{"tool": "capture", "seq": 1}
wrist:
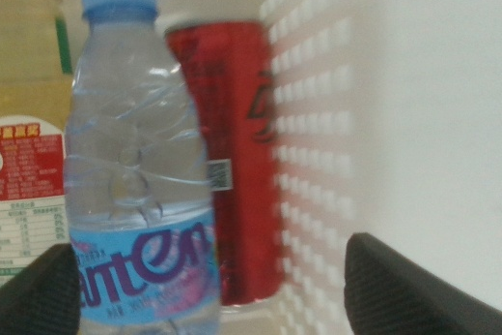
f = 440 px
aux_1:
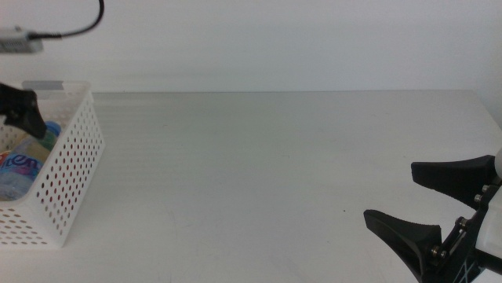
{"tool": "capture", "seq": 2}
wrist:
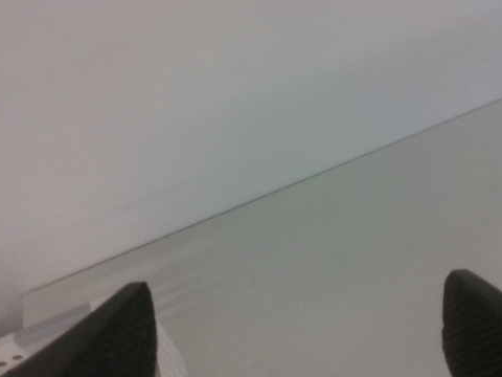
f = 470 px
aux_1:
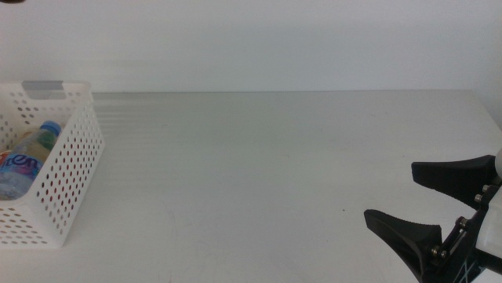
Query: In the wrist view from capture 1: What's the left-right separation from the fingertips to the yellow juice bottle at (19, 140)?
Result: 99 mm left
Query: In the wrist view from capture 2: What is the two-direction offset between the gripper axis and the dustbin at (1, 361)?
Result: 269 mm left and 234 mm down
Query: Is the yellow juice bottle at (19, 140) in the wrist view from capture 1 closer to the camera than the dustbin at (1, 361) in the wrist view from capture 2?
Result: yes
